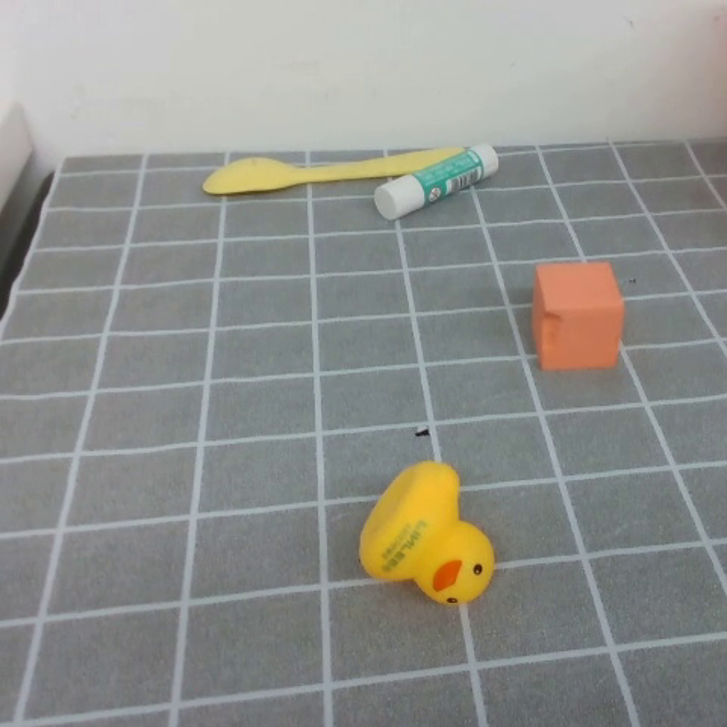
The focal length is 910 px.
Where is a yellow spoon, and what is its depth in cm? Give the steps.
Location: (247, 174)
Opposite edges: (207, 179), (447, 158)
Size in pixels = sqrt((447 - 207)^2 + (179 - 158)^2) = 241 px
True size ≈ 14.6 cm
Distance = focal length * true size / size in pixels = 910 * 14.6 / 241 = 55.1 cm
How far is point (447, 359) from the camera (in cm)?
44.3
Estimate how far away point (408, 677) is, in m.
0.32
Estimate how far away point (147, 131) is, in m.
0.58
